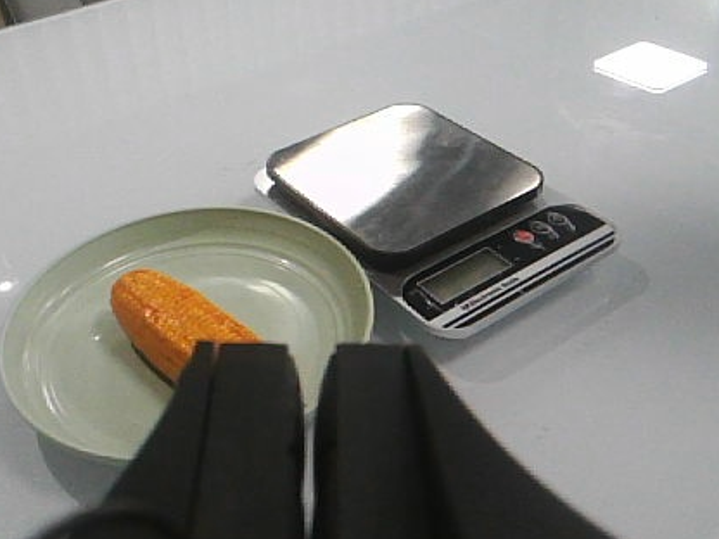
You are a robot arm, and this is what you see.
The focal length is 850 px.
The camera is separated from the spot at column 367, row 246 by 19 in.
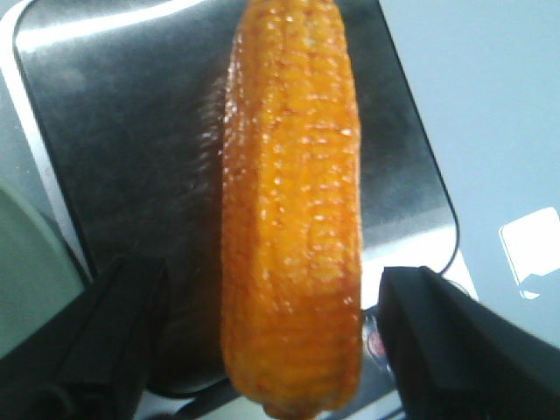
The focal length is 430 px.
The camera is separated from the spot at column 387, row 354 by 4 in.
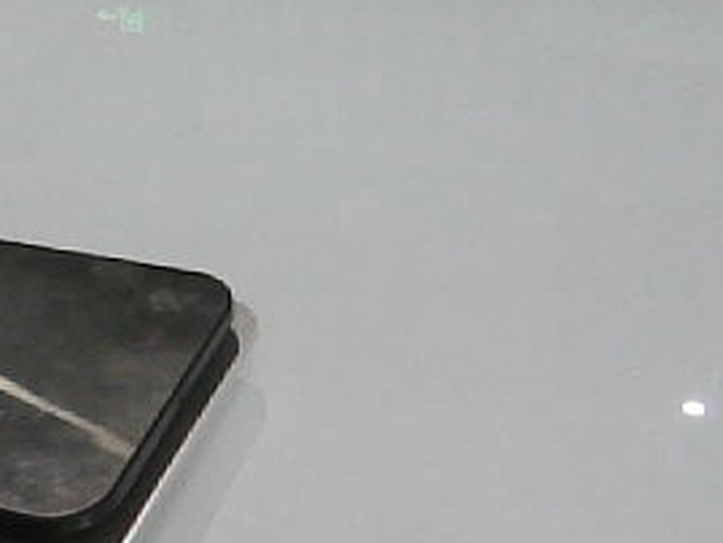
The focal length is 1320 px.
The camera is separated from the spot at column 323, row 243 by 23 in.
